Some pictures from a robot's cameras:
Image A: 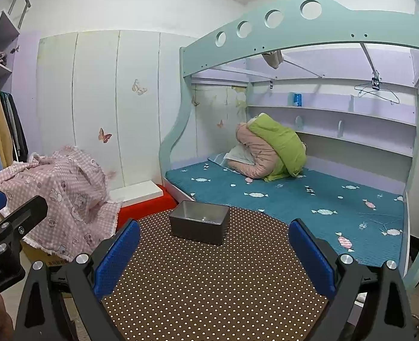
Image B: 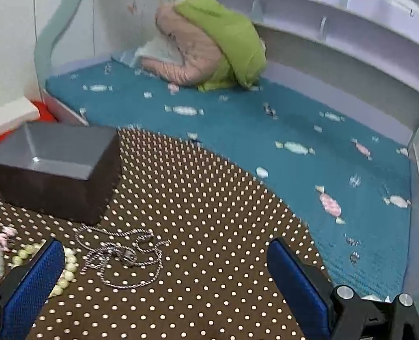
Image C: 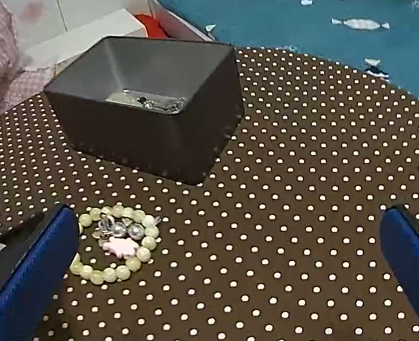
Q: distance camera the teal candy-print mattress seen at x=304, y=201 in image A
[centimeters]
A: 115
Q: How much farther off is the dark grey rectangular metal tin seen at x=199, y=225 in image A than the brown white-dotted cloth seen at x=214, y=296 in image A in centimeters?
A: 15
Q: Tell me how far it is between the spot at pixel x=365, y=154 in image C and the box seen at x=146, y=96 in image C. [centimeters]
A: 22
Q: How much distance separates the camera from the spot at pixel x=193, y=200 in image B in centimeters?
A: 30
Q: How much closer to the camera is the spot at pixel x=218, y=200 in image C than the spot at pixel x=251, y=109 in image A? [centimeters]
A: 189
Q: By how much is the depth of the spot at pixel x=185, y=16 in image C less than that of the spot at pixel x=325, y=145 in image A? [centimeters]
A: 28
